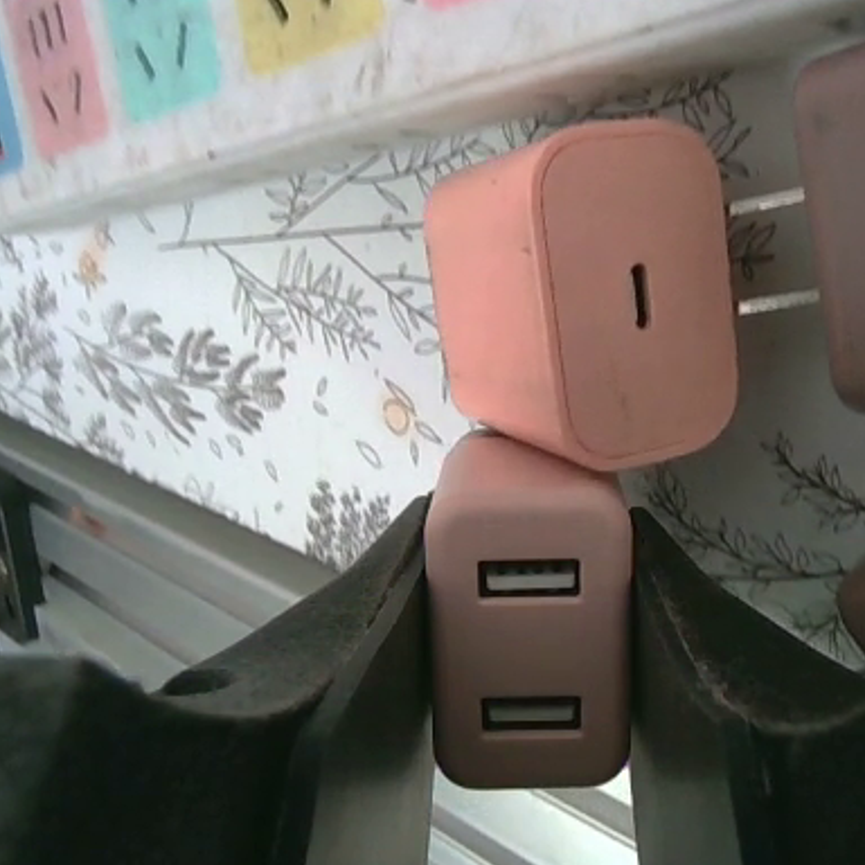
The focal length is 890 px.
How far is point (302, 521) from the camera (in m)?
0.222
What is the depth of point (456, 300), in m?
0.128
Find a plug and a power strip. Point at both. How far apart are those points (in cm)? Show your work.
Plug: at (528, 530), depth ≈ 11.0 cm
Power strip: at (143, 39), depth ≈ 16.3 cm
Gap across the image ≈ 11.1 cm
Depth gap = 16.3 − 11.0 = 5.3 cm
Straight-line distance = √(gap across the image² + depth gap²) = √(11.1² + 5.3²) = 12.3 cm
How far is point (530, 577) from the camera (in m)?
0.112
